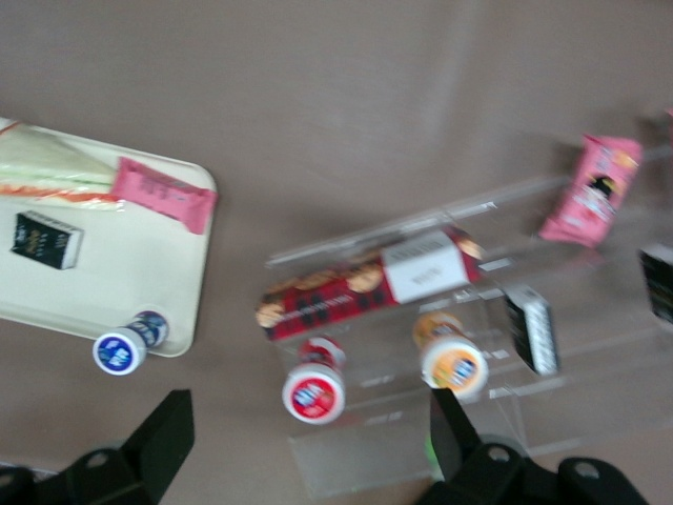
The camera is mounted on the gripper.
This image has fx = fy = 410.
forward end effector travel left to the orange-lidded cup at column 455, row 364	203 mm.
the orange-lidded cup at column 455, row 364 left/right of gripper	Right.
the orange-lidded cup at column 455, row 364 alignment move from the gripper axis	Right: 112 mm; down: 74 mm.
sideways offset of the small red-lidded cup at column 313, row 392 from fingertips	Left: 17 mm.
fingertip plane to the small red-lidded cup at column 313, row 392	211 mm.
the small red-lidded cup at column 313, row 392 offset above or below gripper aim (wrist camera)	Down: 105 mm.
